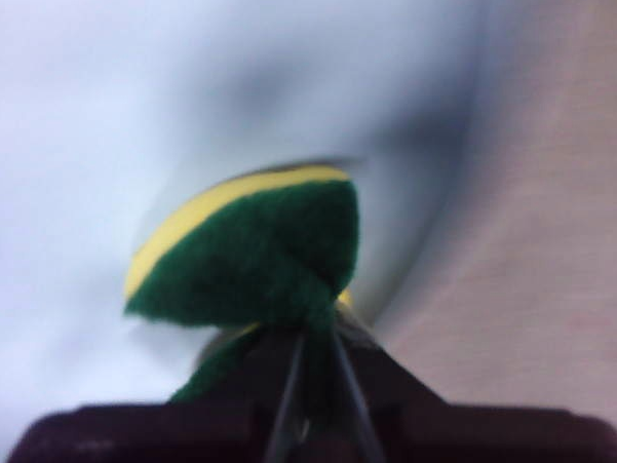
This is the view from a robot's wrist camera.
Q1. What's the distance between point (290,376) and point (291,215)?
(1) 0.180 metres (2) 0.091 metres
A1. 2

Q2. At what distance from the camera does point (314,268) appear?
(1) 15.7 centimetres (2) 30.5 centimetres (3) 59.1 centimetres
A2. 1

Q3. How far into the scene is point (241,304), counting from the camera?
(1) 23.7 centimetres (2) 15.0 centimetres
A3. 2

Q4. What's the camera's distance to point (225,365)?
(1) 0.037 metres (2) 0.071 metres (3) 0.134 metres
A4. 3

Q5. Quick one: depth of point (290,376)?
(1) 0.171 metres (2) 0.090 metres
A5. 2

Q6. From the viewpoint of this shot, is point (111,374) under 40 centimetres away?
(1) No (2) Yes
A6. 2

